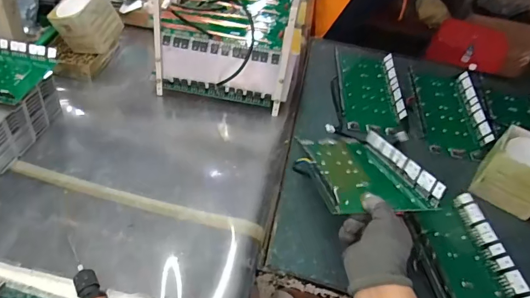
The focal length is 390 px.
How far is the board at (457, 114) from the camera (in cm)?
92.4
